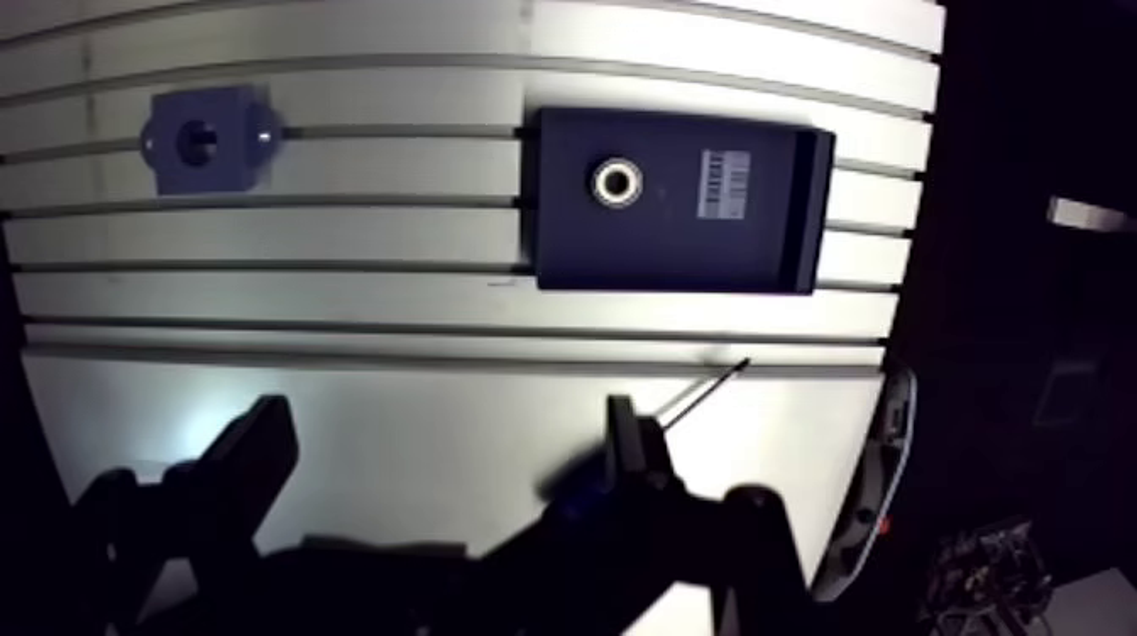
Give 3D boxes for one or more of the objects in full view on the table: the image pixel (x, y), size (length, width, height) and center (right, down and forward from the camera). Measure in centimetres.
purple bearing block: [210, 139]; [11.2, 7.3, 2.6]; [-25.8, -13.0, 40.0] cm
dark blue box: [628, 200]; [20.9, 13.0, 2.9]; [8.1, -7.9, 45.0] cm

